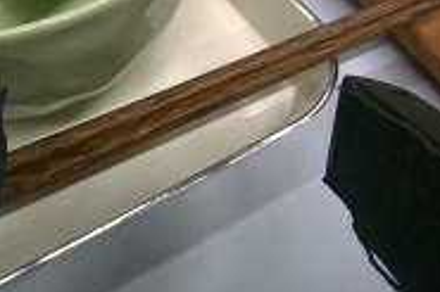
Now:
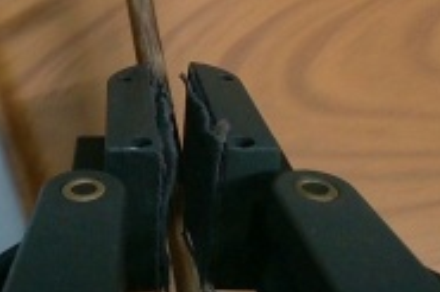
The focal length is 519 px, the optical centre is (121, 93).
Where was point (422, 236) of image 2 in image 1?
out of view
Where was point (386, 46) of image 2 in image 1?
out of view
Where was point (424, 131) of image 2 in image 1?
out of view
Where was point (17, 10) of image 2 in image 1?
out of view
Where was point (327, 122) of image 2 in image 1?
out of view
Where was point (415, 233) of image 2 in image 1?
out of view
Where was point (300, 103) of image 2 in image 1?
out of view
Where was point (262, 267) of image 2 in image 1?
on the gripper
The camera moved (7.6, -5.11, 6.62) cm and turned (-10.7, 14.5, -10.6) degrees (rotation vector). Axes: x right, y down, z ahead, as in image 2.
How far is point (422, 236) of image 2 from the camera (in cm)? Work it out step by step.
Match in image 1: out of view, so can't triangulate
Estimated depth ≈ 13.7 cm
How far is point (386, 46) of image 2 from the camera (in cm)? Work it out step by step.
Match in image 1: out of view, so can't triangulate
Estimated depth ≈ 15.9 cm
